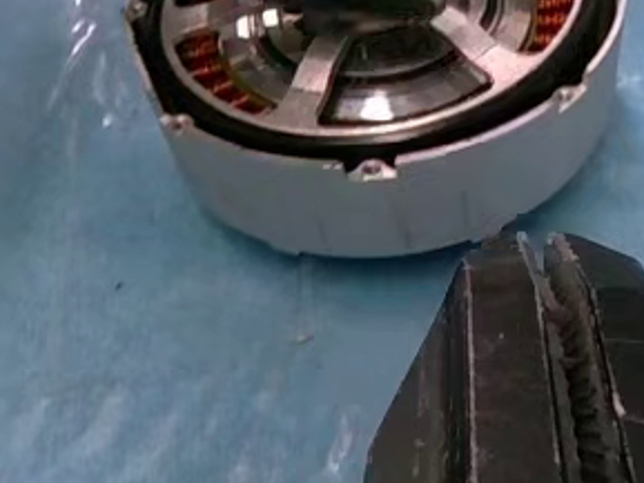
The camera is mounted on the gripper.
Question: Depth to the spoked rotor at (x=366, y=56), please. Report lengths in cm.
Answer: 14.6cm

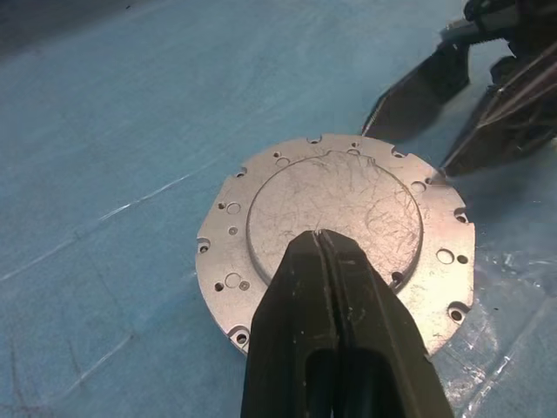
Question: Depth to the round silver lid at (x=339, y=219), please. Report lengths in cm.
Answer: 11.2cm

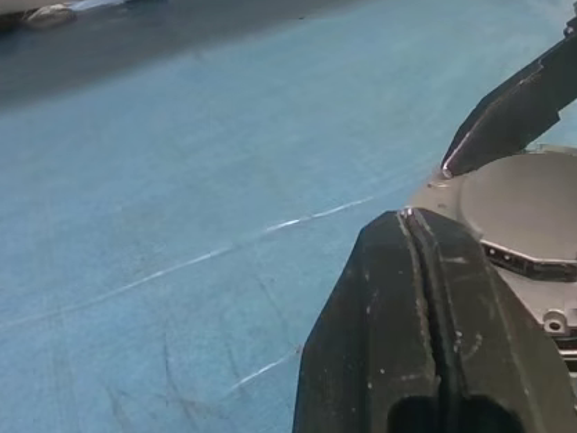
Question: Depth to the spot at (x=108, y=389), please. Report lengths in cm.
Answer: 20.0cm

